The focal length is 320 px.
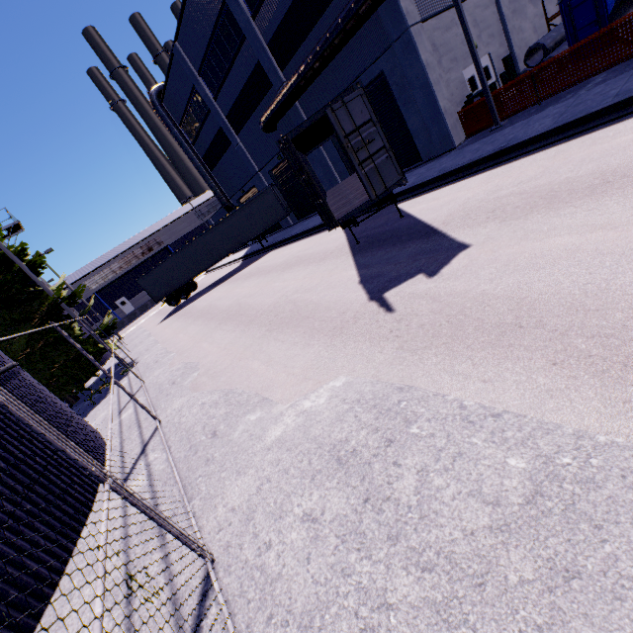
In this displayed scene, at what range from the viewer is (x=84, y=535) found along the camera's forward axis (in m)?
5.35

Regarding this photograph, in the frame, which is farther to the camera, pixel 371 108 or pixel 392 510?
pixel 371 108

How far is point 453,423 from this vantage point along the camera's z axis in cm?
318

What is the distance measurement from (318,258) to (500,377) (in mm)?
9886

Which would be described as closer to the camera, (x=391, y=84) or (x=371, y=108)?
(x=371, y=108)

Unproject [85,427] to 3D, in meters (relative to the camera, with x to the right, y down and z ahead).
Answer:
(-5.99, 2.89, 8.21)

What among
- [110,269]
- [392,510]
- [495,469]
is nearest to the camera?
[495,469]

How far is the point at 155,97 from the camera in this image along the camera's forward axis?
92.9 ft

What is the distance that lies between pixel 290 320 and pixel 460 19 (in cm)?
1308

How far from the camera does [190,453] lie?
560cm

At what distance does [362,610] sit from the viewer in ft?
7.63

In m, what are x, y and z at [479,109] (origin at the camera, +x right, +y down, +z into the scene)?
(7.03, -8.95, 13.67)

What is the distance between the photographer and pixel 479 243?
6.16m

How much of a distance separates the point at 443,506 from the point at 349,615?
41.8 inches

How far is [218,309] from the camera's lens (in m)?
16.1

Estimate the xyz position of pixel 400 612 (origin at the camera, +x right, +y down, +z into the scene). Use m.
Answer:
(0.58, 2.05, 2.20)

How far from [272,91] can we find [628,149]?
64.9 ft

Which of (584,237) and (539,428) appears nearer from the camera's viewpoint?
(539,428)

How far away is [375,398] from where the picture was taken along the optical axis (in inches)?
163

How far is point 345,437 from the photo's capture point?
3834mm

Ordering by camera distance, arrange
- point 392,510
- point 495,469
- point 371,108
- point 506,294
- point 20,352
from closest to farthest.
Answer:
point 495,469
point 392,510
point 506,294
point 371,108
point 20,352

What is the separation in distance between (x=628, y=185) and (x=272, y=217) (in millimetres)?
21053

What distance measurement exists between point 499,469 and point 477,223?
19.3ft
